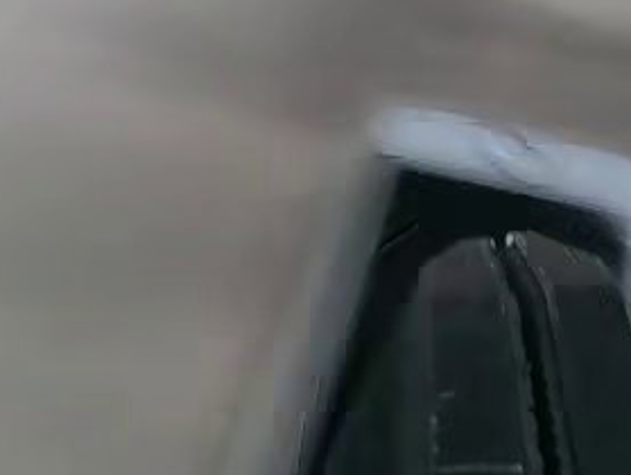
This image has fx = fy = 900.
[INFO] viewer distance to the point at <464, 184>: 18.3 centimeters
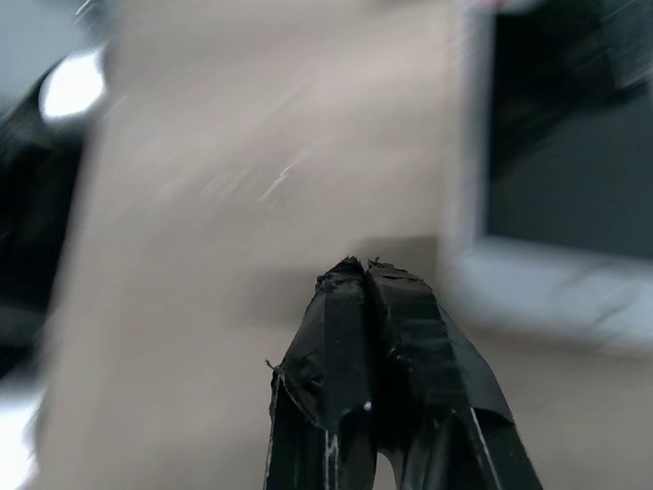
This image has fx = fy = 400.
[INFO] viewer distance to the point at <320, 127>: 12.6 centimeters
